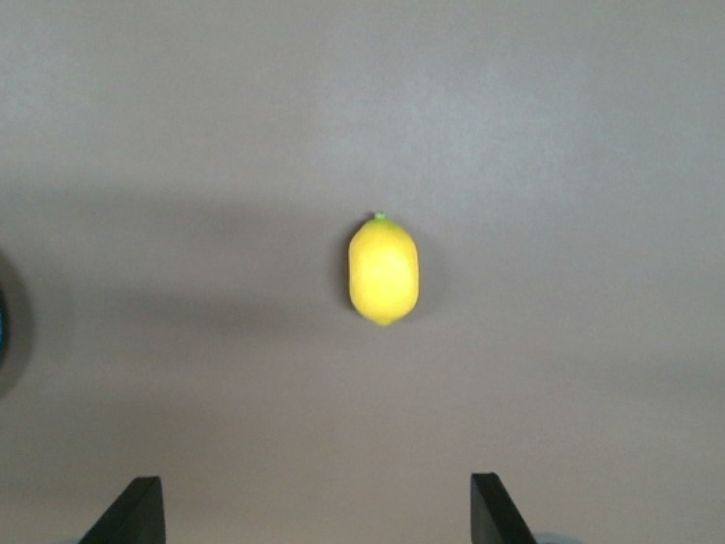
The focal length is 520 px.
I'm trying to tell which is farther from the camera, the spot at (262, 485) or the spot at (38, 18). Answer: The spot at (262, 485)
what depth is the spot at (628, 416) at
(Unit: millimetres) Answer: 502 mm
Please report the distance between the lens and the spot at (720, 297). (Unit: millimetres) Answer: 482 mm
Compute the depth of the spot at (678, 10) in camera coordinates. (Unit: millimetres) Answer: 434 mm
